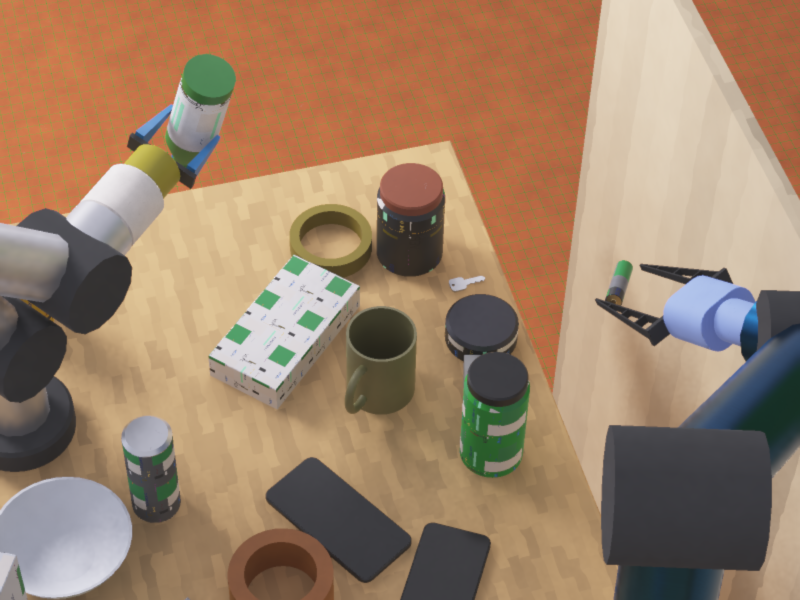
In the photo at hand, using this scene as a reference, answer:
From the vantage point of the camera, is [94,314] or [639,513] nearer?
[639,513]

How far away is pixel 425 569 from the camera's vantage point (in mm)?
2101

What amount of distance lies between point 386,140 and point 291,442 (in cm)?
136.7

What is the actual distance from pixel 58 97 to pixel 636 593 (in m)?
2.257

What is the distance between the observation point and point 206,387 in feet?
7.411

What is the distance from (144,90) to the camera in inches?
140.60

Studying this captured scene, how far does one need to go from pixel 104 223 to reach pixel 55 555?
0.362m

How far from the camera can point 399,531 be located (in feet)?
6.991

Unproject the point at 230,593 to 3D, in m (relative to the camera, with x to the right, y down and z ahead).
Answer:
(-0.175, 0.304, 2.044)

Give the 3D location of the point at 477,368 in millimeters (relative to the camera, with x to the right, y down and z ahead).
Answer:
(82, 73, 2097)

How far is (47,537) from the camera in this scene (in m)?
2.124

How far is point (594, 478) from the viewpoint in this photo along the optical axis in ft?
9.488

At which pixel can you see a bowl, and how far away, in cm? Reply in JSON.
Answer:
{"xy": [65, 535], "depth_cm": 212.6}

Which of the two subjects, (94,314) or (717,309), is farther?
(94,314)

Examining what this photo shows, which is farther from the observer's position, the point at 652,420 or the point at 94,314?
the point at 652,420

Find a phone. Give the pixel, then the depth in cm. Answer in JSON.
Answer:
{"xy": [339, 519], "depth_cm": 213.9}

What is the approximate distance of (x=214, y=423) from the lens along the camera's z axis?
7.307 feet

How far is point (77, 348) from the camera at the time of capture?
2292mm

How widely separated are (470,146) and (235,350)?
4.365 ft
